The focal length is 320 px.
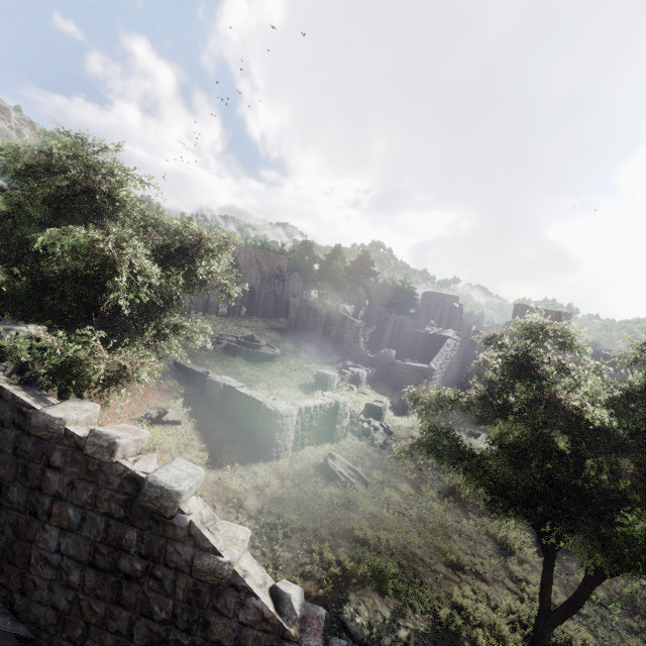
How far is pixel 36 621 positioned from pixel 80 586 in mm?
1151

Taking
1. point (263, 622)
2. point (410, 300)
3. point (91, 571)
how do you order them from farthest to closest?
point (410, 300) → point (91, 571) → point (263, 622)

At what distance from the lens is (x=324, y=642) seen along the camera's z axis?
5695 mm

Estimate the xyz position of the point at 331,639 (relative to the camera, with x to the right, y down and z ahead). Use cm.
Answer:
(15, 563, 574)

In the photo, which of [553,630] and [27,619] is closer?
[27,619]

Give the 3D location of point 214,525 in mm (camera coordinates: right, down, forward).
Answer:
(-1941, 3620, 5777)

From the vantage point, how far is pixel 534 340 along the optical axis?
881cm

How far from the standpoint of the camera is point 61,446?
227 inches

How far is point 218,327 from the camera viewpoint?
34.9 meters

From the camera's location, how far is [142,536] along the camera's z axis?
5.47 metres

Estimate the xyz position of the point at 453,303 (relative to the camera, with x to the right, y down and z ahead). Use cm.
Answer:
(1930, -291, 4769)

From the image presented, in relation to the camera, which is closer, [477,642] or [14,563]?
[14,563]

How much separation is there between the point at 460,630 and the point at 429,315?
57.0 m

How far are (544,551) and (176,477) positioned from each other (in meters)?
10.9

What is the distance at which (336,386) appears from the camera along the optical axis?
27.2 metres

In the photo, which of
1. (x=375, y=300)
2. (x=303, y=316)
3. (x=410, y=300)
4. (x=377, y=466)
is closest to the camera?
(x=377, y=466)

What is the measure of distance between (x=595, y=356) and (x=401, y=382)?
5143 cm

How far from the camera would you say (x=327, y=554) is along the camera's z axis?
1069 cm

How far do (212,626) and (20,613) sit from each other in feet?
12.2

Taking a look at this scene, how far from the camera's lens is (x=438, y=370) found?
32094mm

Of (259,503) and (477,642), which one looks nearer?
(477,642)

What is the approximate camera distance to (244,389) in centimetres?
1784

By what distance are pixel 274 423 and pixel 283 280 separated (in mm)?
35933
